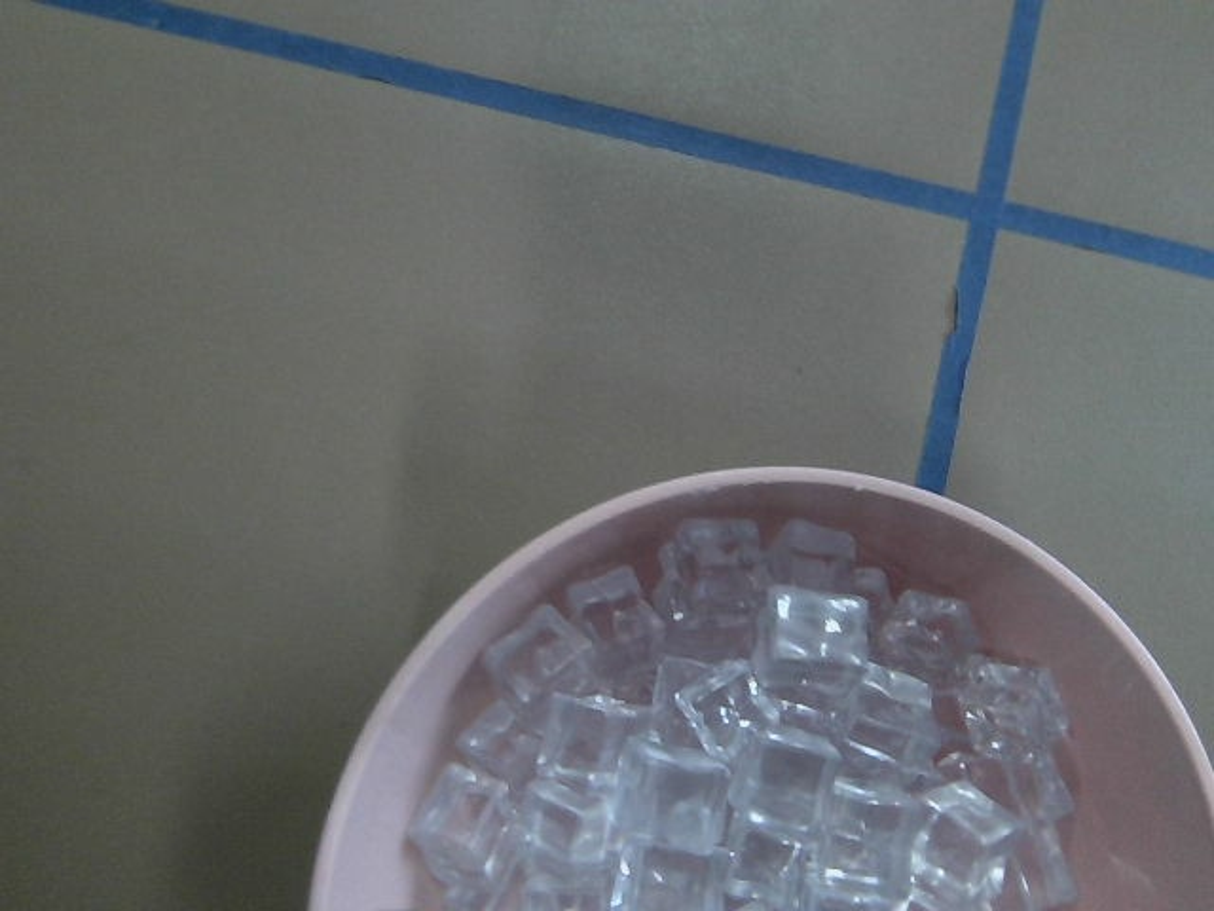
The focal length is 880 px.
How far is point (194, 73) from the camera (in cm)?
29.5
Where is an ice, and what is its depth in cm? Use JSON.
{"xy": [672, 788], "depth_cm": 22.5}
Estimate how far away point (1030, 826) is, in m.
0.232
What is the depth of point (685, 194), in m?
0.299
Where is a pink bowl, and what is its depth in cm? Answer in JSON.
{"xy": [1140, 830], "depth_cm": 21.3}
